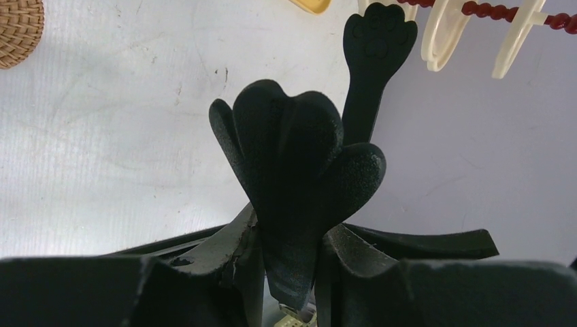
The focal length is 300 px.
**fingers to the woven coaster @ (x=26, y=23) how far**
Looks like 23.4 centimetres.

